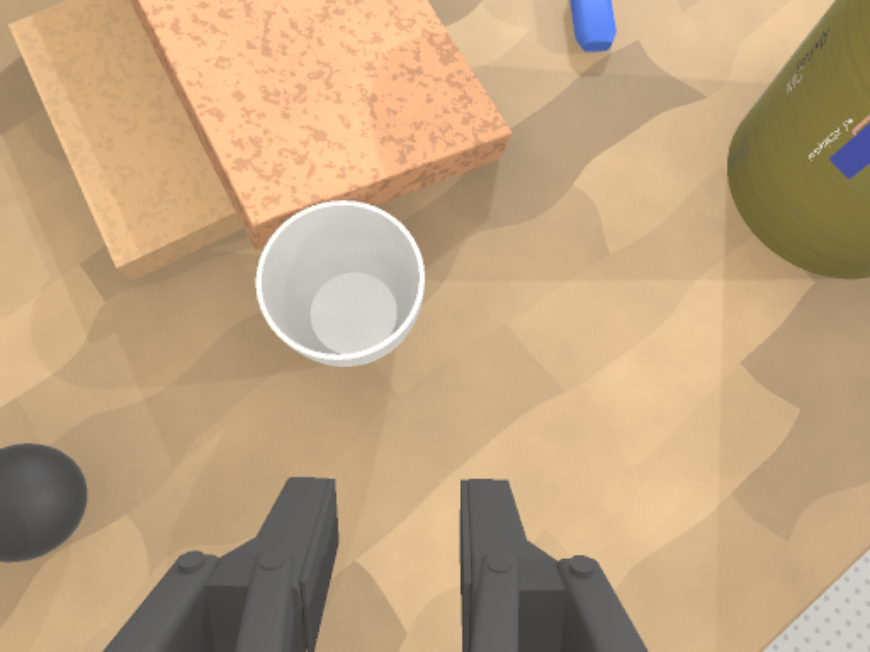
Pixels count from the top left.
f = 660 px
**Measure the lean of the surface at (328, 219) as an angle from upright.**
Around 5 degrees

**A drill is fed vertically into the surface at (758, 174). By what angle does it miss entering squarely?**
Around 89 degrees

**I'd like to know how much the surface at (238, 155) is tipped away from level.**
Around 12 degrees

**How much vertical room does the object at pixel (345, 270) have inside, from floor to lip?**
Around 4.3 centimeters

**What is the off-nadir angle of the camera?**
Around 15 degrees

